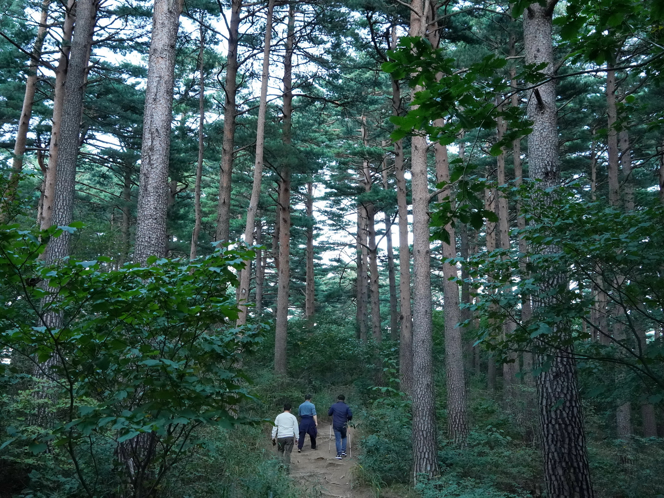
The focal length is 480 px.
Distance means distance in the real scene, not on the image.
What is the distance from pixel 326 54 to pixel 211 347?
47.3 feet

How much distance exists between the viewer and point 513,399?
1613 cm

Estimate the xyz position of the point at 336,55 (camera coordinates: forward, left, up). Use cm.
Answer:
(1587, -15, 642)

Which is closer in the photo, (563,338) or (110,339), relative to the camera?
(110,339)

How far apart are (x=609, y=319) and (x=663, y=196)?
481cm

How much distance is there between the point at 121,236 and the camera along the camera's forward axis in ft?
64.4

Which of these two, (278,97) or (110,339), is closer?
(110,339)

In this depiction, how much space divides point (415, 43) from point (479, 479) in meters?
8.77

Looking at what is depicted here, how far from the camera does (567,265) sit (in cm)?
490

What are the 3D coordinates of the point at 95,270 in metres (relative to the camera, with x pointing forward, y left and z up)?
(3.28, 1.62, -0.15)

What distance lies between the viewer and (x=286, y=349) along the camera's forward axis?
17706 millimetres

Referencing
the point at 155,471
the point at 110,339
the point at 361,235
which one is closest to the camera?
the point at 110,339

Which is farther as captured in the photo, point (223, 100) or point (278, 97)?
point (223, 100)

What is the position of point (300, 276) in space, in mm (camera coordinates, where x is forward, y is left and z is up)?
(34597, 2273, -1990)

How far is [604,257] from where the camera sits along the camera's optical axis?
460 centimetres

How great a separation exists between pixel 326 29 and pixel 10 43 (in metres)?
9.26

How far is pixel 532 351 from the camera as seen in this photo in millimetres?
4294

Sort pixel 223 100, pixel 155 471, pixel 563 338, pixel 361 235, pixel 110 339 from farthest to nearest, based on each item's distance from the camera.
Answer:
pixel 361 235
pixel 223 100
pixel 155 471
pixel 563 338
pixel 110 339

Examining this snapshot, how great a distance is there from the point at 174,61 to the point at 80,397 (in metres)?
5.33

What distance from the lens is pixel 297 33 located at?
15869 millimetres

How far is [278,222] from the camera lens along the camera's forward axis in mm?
27005

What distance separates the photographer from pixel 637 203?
909 cm

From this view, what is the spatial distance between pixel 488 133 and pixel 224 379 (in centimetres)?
1759
